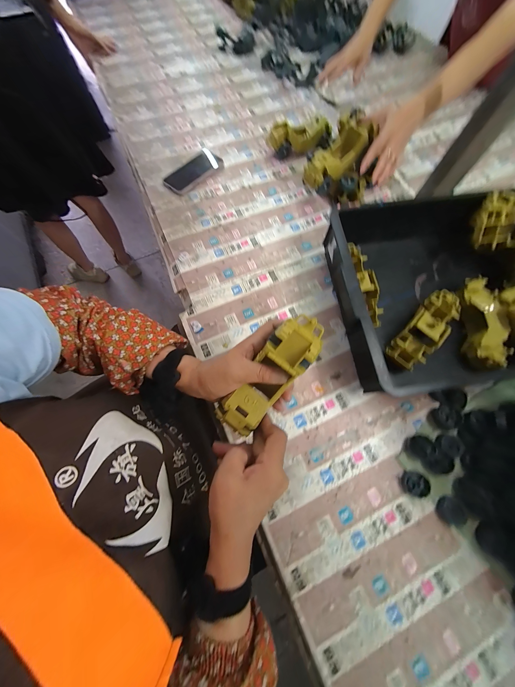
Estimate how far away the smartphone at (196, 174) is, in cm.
57.9
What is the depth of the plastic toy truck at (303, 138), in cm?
58.5
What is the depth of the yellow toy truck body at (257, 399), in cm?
27.7
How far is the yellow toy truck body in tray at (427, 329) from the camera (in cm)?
41.4
